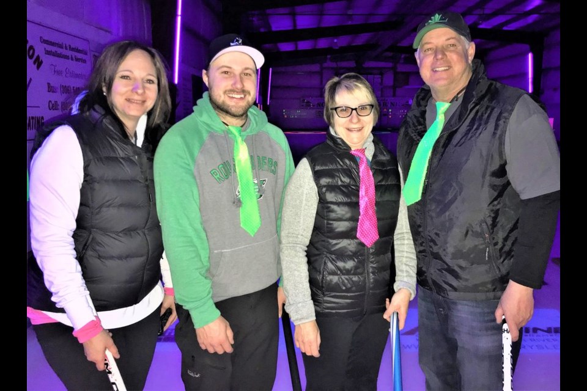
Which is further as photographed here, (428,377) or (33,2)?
(33,2)

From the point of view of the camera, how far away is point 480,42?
15422 mm

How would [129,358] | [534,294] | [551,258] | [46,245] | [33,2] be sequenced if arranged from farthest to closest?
[551,258] > [534,294] > [33,2] > [129,358] > [46,245]

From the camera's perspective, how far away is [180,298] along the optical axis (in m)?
1.60

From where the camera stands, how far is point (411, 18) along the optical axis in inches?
380

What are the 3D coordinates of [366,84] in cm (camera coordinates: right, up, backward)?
(35, 53, -180)

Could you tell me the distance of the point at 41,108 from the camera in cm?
285

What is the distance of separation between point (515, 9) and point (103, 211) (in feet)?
41.1

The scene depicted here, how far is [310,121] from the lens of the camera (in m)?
17.4

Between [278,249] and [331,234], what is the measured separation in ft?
1.02

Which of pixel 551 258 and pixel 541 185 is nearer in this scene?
pixel 541 185

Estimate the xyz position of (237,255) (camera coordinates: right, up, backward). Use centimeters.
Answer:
(-25, -27, -172)

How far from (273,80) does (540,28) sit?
987 centimetres

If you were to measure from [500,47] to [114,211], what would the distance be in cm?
1775

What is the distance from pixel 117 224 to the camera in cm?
153

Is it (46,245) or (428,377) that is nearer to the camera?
(46,245)

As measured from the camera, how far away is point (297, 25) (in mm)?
12148

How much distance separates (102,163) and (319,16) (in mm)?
10864

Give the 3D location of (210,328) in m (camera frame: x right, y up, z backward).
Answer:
(-0.35, -0.56, -1.60)

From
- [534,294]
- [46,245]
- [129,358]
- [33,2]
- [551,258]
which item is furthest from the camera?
[551,258]

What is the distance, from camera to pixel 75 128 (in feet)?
4.81

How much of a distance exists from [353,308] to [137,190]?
107 cm

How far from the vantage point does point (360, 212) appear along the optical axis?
1696 mm
